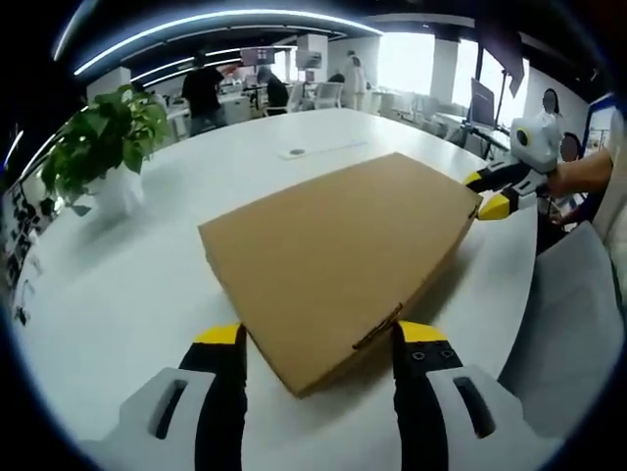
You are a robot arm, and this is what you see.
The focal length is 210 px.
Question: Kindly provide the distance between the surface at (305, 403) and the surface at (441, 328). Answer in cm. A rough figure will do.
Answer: 16 centimeters

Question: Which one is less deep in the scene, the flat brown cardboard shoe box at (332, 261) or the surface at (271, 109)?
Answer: the flat brown cardboard shoe box at (332, 261)

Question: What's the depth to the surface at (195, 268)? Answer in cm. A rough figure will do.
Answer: 24 centimeters

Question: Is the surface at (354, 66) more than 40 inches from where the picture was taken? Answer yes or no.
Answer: yes

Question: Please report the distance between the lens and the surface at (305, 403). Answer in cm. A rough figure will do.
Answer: 13 centimeters

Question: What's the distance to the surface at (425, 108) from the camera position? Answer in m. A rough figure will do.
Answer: 3.57 meters

